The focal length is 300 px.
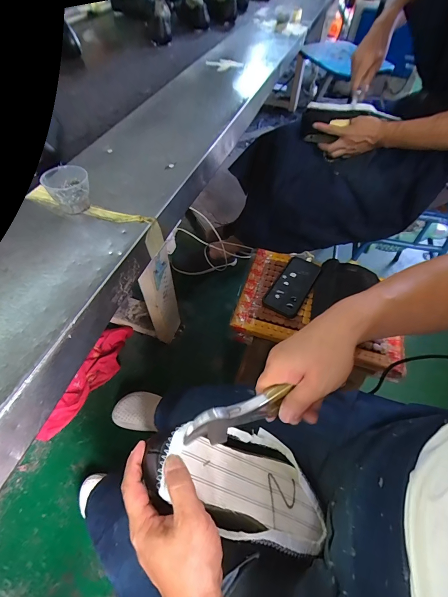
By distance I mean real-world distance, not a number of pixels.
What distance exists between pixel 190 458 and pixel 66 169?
17.15 inches

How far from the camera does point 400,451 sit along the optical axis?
323 mm

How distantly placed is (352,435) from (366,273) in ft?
1.377

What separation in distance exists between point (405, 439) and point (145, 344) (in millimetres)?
902

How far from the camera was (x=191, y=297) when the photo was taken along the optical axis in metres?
1.209

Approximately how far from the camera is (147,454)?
316 mm

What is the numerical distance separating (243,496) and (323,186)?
0.809 metres

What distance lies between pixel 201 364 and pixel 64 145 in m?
0.792

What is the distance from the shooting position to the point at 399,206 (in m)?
0.815

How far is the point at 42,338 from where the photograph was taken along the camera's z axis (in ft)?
1.142

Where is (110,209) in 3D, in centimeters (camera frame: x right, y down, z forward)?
(-18.1, -14.2, 48.2)

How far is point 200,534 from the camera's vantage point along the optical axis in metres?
0.255

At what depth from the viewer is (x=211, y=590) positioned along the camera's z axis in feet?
0.807

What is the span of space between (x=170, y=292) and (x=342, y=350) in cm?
72.1

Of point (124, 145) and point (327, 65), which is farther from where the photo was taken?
point (327, 65)

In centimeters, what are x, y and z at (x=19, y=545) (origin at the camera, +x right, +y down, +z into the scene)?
(-53.5, 64.6, 78.8)

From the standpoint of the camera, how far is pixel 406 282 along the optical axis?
33.2 cm

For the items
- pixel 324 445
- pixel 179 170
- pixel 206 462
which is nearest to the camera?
pixel 206 462

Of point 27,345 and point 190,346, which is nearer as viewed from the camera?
point 27,345

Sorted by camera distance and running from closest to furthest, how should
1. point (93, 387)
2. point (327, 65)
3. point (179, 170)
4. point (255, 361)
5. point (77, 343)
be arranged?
point (77, 343)
point (179, 170)
point (255, 361)
point (93, 387)
point (327, 65)

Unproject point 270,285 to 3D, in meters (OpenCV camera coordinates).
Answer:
(0.108, -0.030, 0.705)

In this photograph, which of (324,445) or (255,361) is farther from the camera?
(255,361)

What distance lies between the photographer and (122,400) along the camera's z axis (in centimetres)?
95.2
